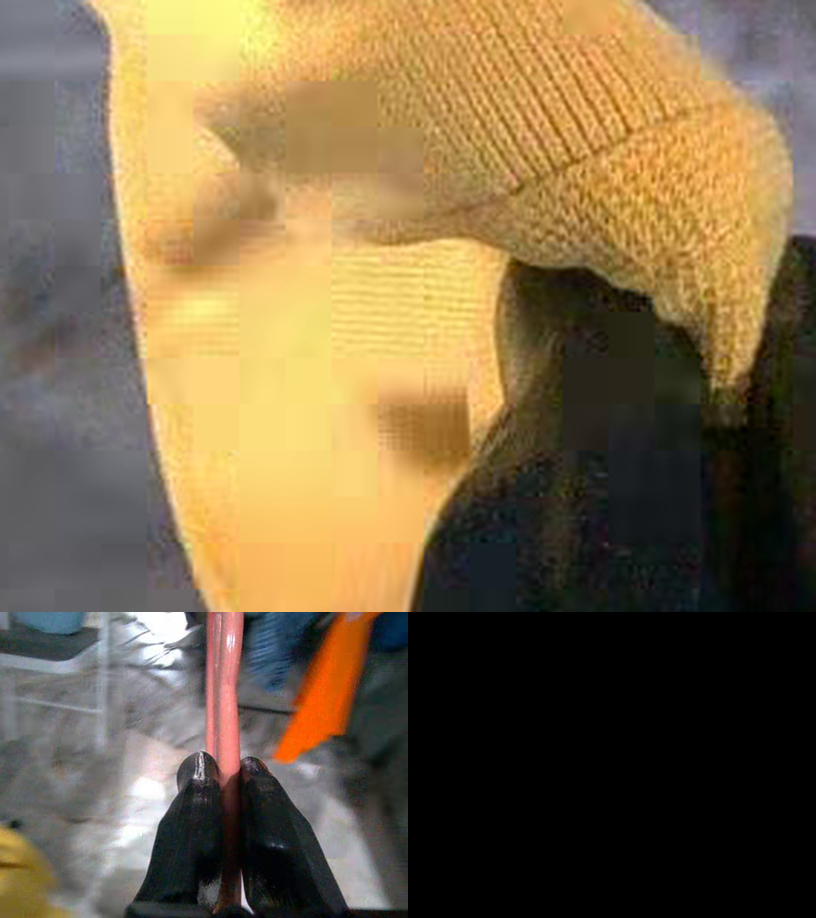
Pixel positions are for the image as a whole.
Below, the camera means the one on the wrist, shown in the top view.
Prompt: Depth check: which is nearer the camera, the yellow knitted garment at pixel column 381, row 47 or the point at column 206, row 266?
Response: The yellow knitted garment at pixel column 381, row 47.

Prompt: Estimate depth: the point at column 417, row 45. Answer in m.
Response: About 0.076 m.

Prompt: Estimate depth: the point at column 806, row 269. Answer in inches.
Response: About 2.9 in.

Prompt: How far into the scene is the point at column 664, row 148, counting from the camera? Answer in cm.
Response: About 6.9 cm.

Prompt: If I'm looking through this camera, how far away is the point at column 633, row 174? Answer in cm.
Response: About 6.9 cm.

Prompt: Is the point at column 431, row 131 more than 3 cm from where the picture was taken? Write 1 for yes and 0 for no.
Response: 1

